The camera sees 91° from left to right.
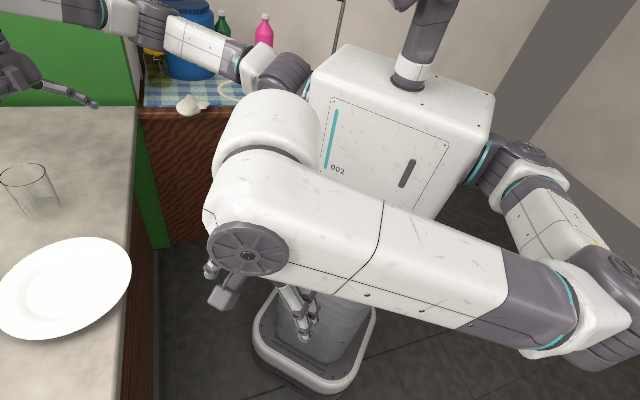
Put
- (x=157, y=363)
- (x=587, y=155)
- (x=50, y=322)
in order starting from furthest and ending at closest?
(x=587, y=155) > (x=157, y=363) > (x=50, y=322)

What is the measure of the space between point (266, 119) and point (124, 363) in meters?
1.019

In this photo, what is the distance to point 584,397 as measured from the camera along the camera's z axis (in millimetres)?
1604

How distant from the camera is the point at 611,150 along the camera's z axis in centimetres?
288.1

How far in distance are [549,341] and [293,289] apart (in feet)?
0.743

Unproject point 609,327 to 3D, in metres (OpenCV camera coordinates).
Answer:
(0.238, 0.105, 0.260)

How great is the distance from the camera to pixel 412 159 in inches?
24.51

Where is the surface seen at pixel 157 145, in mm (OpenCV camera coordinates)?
(-668, -224, 1296)

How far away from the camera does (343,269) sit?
19.1 centimetres

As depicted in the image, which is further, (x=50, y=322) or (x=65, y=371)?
(x=50, y=322)

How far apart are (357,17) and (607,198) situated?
9.529ft

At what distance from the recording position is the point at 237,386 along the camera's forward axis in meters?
1.362

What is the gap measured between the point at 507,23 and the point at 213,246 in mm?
2773

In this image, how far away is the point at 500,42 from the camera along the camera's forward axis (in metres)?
2.318

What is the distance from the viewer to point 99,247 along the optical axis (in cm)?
70.8

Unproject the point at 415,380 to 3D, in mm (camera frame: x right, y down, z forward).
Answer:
(458, 866, 1513)

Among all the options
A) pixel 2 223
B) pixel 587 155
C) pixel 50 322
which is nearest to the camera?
pixel 50 322

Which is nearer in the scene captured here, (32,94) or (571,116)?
(32,94)

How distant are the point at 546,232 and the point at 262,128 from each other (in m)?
0.398

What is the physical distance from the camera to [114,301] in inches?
24.79

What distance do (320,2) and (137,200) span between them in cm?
138.6

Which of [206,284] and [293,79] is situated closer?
[293,79]

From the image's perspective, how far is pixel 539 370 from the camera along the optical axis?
166.3 centimetres
